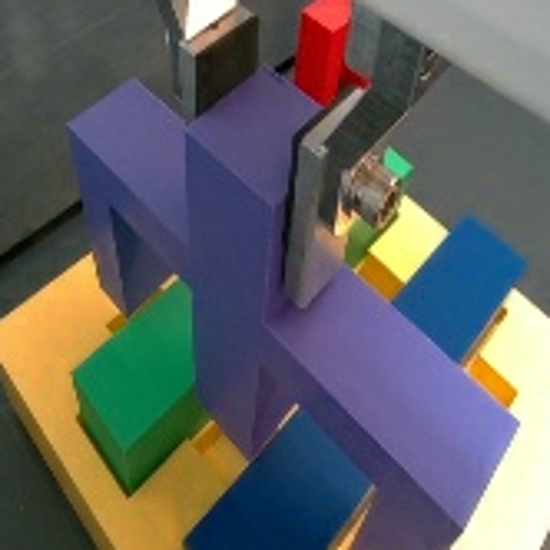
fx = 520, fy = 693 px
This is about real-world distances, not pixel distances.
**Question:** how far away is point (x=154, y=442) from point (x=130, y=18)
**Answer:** They're about 26.5 cm apart.

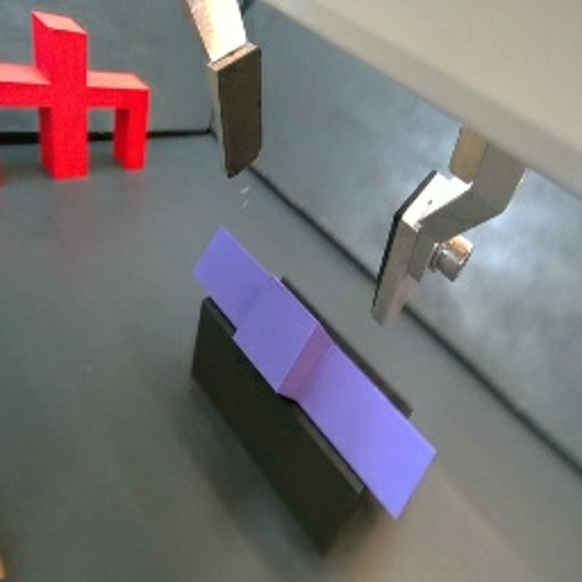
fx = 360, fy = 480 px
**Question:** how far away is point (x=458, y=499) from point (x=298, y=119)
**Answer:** They're about 38.5 cm apart.

